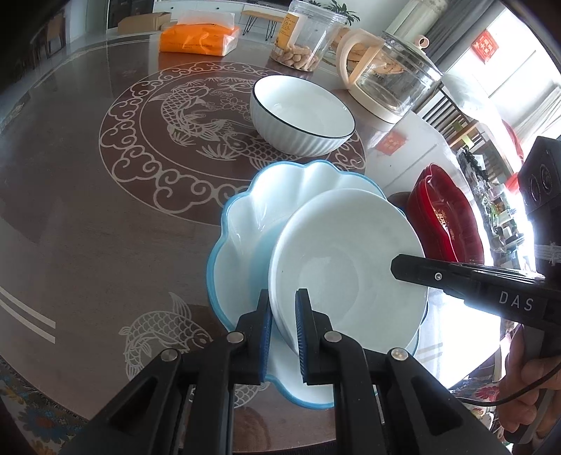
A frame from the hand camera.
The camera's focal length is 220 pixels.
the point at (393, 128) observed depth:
37 cm
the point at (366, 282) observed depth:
15 cm
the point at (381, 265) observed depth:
15 cm
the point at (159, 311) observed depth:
13 cm
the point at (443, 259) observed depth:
20 cm
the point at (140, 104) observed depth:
19 cm
